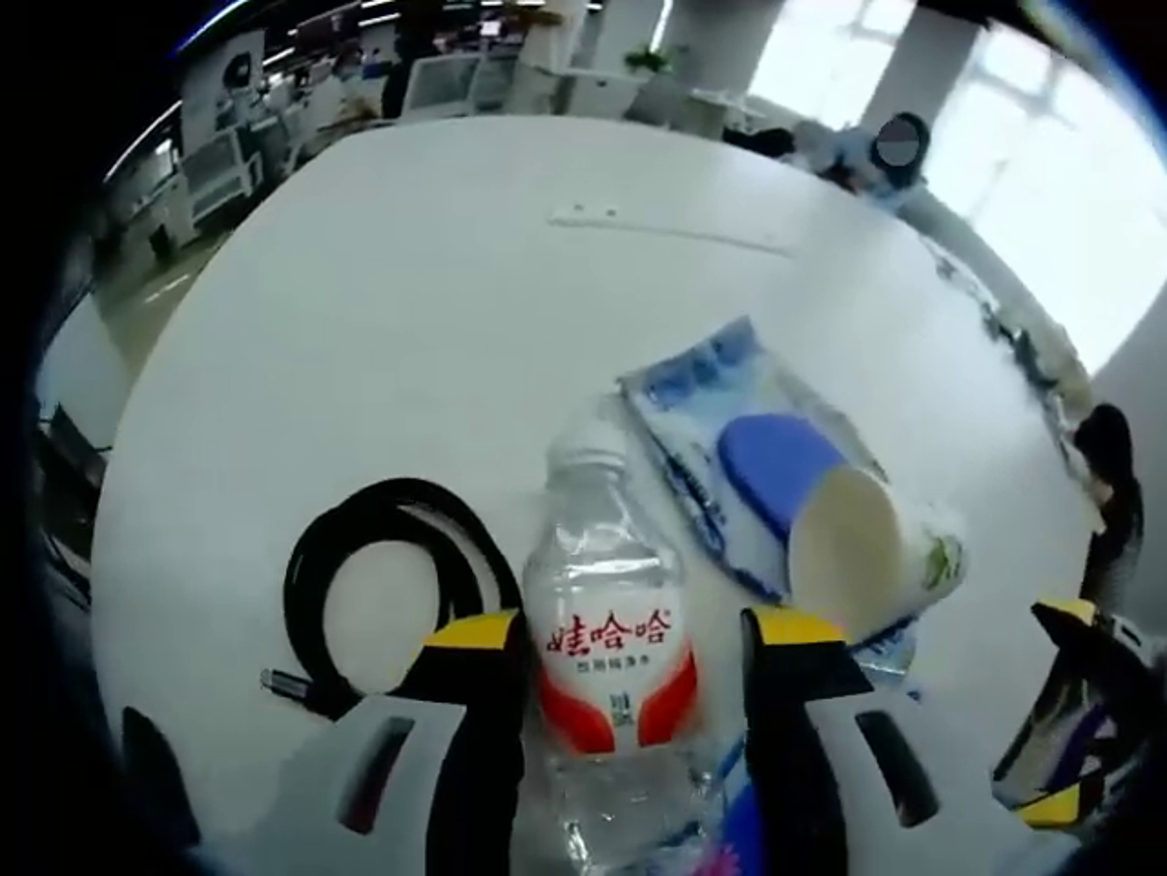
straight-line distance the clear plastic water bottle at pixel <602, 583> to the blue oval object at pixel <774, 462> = 12.7 cm
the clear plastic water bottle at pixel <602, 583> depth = 10.7 cm
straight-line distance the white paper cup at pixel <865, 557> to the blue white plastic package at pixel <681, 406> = 12.1 cm
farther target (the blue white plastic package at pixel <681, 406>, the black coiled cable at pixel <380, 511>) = the blue white plastic package
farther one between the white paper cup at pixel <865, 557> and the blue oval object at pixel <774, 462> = the blue oval object
